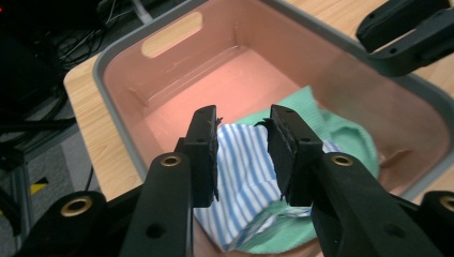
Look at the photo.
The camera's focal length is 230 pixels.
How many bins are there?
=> There is one bin.
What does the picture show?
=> A black gripper reaches into a pinkish plastic bin holding a striped cloth and a green cloth, on a light wooden surface.
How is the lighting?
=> Bright on the bin, dark at left.
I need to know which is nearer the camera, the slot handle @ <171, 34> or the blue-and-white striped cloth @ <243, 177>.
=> The blue-and-white striped cloth
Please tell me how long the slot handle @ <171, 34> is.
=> 8.6cm
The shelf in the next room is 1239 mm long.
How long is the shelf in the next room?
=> The shelf is 1239 mm long.
